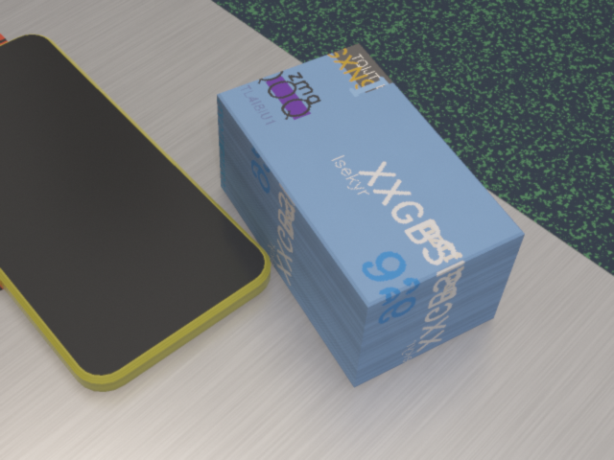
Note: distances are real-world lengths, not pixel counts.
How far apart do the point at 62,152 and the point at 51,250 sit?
0.04 m

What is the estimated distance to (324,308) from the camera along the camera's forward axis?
0.29 metres

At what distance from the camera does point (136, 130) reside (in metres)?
0.34

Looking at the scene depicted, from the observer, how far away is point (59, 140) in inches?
13.25

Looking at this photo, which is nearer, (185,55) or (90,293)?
(90,293)

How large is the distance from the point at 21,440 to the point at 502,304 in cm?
15.6

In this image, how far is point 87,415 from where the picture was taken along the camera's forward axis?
11.11 inches

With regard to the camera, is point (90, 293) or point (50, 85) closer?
point (90, 293)

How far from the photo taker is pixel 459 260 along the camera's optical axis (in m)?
0.27

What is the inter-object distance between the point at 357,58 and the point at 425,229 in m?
0.07

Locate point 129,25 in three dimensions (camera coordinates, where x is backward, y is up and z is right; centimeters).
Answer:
(-38.9, 8.4, -7.3)

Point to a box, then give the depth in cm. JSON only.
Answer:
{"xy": [364, 211], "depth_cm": 27.4}

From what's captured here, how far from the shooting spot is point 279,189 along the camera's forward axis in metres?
0.28

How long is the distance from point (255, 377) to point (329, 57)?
4.20 inches

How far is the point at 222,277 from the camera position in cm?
30.4

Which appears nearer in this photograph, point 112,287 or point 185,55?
point 112,287

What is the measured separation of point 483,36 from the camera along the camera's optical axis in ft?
4.66

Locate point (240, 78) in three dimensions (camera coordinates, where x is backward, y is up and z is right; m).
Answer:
(-0.373, 0.060, -0.026)
